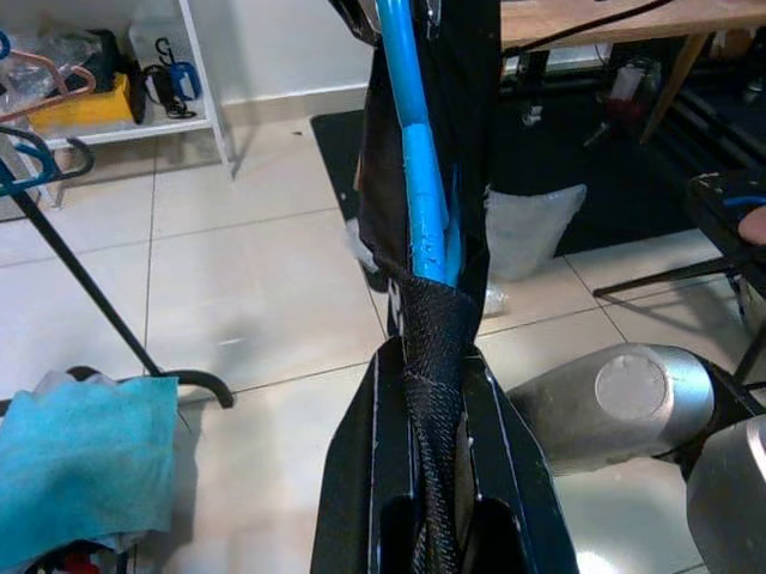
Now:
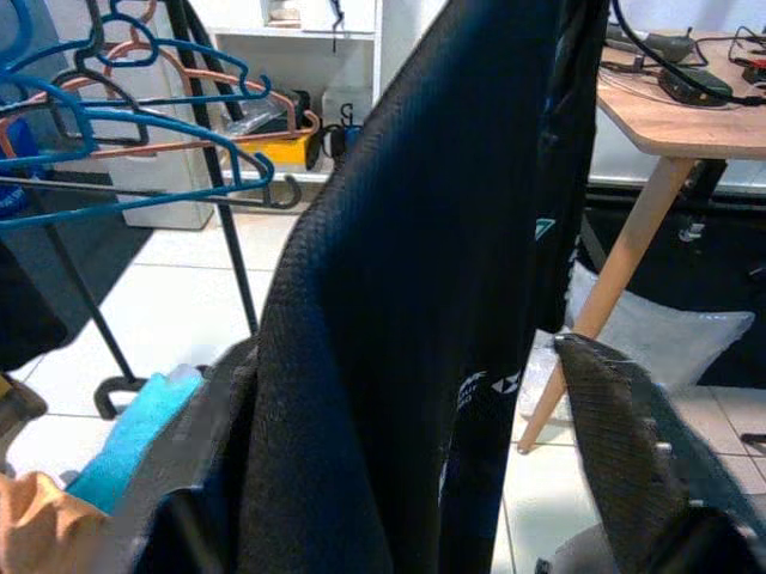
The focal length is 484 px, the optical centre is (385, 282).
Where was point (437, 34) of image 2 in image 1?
moved
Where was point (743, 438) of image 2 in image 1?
[595, 293]
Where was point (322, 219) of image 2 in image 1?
moved
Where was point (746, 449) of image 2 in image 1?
[597, 301]
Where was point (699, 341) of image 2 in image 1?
[547, 220]
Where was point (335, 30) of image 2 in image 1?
out of view
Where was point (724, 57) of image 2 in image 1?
out of view
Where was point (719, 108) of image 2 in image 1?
[519, 1]
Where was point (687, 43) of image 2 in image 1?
out of view
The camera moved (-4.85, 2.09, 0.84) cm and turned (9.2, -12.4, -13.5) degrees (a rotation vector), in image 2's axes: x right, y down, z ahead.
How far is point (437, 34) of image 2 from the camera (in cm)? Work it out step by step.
Match in image 1: it moved, so can't triangulate
Depth by eye ≈ 9.5 cm
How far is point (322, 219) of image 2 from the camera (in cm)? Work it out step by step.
Match in image 1: it moved, so can't triangulate
Depth by eye ≈ 7.2 cm
